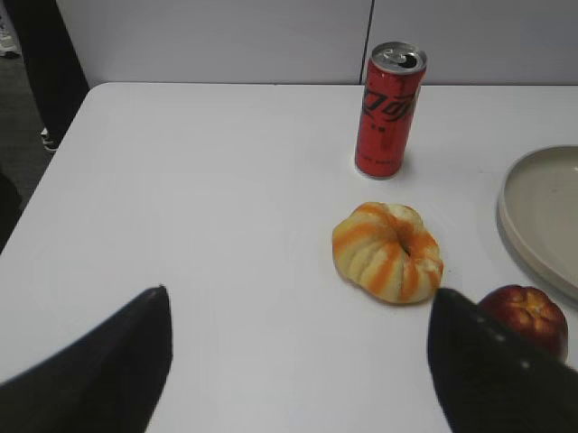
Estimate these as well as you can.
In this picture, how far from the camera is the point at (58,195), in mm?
491 millimeters
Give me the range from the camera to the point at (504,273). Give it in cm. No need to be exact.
42 centimeters
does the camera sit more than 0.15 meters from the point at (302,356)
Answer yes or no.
yes
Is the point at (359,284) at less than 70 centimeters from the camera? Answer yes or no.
yes
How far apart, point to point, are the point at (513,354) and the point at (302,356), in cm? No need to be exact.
30 centimeters
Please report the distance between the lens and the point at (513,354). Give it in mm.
84 millimeters
